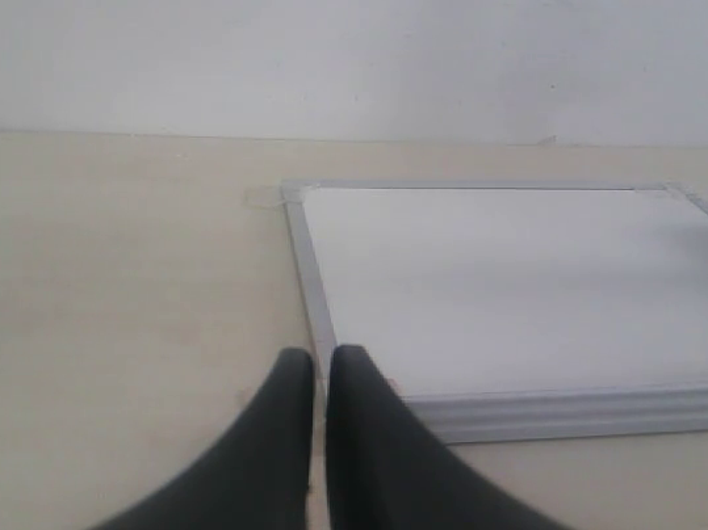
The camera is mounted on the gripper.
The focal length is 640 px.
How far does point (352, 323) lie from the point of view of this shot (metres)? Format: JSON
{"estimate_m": 0.417}
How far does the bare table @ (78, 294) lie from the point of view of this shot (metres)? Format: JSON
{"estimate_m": 0.428}
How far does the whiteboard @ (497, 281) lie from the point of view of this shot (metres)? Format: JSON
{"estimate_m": 0.475}
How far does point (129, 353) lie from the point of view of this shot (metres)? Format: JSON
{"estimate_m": 0.388}
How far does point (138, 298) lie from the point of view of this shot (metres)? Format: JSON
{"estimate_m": 0.430}
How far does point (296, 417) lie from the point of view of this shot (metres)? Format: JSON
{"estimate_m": 0.090}
